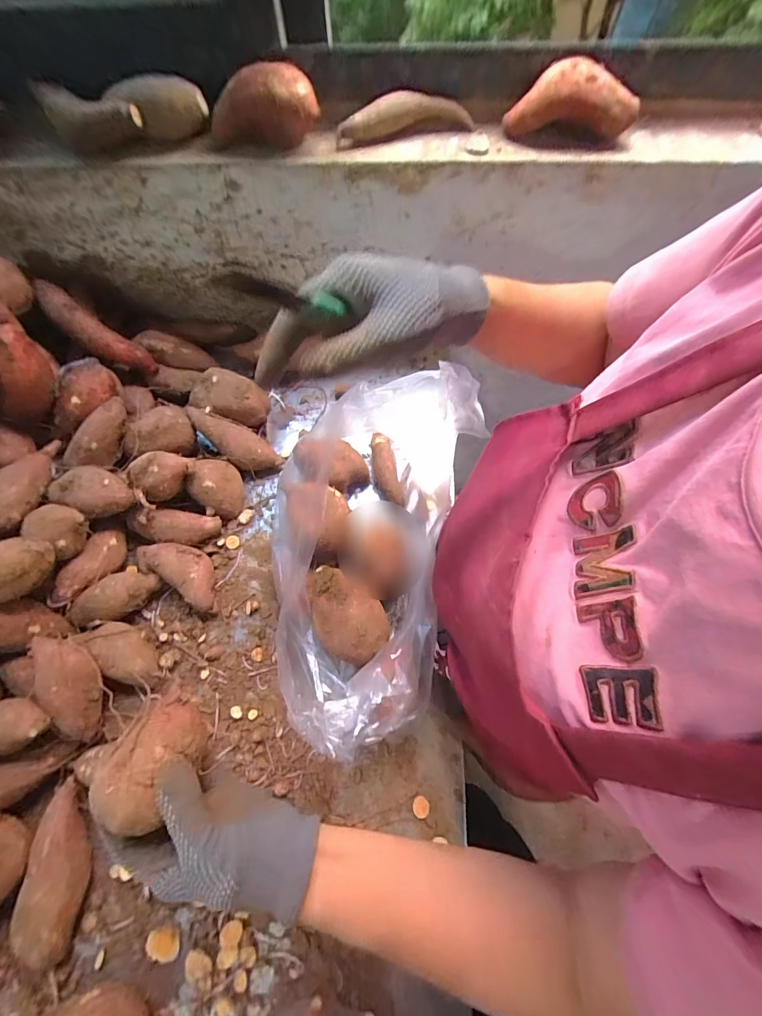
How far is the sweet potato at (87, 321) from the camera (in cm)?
51.8
